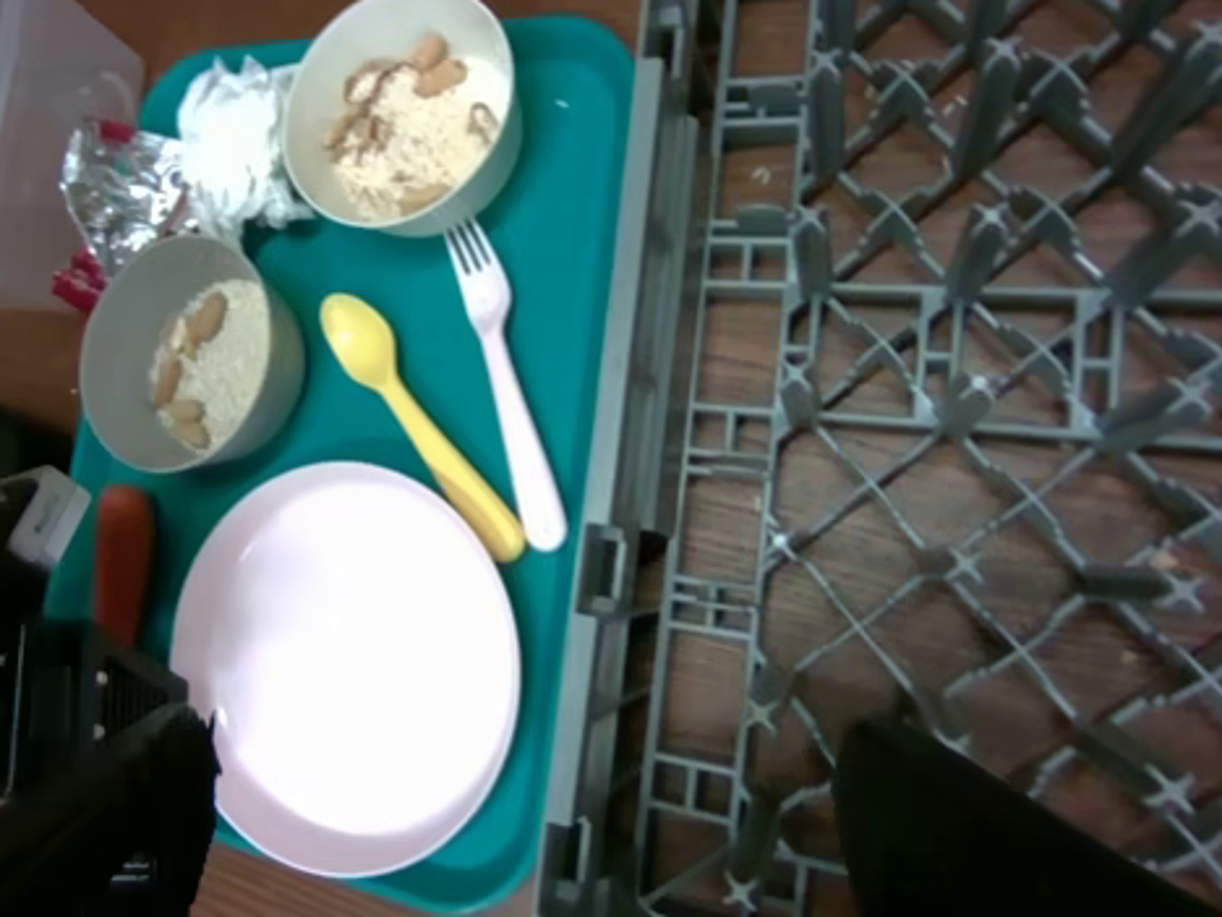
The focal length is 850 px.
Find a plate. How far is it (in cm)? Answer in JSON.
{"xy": [348, 638], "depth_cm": 40.5}
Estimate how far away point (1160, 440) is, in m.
0.294
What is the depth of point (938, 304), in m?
0.323
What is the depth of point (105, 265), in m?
0.440
